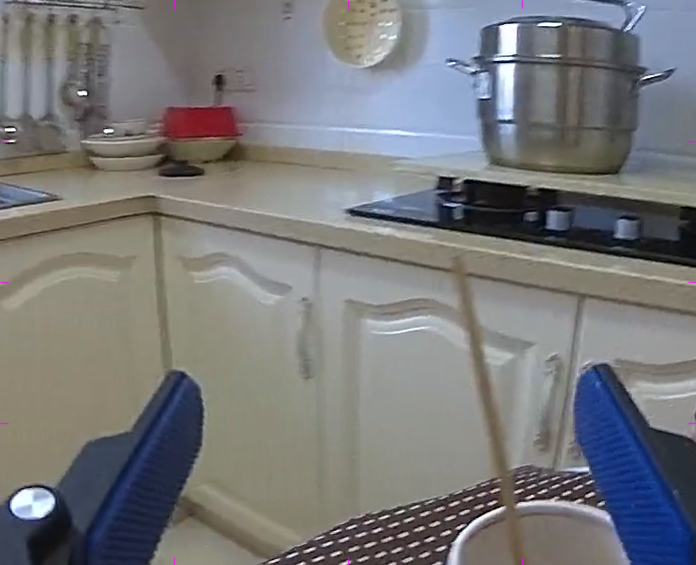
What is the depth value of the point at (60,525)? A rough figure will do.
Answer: 7 cm
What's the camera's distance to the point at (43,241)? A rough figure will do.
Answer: 95 cm
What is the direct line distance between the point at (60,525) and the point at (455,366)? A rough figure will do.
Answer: 78 cm
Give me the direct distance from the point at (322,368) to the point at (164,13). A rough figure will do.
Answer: 123 cm
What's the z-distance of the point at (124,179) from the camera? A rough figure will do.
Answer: 130 cm
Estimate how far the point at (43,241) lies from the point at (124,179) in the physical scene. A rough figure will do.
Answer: 39 cm
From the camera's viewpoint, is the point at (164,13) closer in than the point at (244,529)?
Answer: no
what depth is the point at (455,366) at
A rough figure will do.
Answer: 83 cm
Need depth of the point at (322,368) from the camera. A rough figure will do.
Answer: 98 cm
